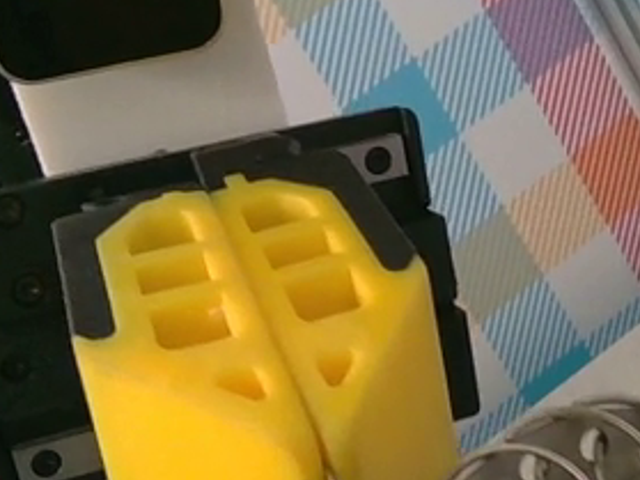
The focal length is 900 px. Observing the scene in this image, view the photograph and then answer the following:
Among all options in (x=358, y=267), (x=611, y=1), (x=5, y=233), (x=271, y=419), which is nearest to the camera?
(x=271, y=419)

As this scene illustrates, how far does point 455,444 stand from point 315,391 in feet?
0.096

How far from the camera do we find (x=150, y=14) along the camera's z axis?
15.7 centimetres

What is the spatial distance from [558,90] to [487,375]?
0.981ft

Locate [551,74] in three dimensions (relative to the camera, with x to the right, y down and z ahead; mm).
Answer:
(233, -166, 908)

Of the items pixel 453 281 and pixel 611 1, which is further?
pixel 611 1

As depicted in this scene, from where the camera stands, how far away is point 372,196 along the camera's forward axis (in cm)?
14.7

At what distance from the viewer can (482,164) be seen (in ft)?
2.959

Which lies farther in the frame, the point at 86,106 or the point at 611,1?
the point at 611,1

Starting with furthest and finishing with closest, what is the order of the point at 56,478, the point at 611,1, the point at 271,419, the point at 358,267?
the point at 611,1 → the point at 56,478 → the point at 358,267 → the point at 271,419

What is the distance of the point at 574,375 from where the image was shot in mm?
880

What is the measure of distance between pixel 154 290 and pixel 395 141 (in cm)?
7.5

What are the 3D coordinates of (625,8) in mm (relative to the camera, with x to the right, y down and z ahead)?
(301, -229, 890)

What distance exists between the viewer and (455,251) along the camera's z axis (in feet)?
2.978

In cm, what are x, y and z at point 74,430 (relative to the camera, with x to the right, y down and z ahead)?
(-5.0, 3.9, 18.3)

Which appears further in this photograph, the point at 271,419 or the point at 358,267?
the point at 358,267

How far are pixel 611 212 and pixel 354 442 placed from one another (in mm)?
897

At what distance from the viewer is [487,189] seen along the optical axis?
2.976ft

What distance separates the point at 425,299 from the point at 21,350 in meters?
0.084

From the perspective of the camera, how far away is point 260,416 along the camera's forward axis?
0.345 feet

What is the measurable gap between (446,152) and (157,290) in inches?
30.66

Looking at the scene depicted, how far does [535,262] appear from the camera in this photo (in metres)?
0.933

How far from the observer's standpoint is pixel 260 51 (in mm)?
172
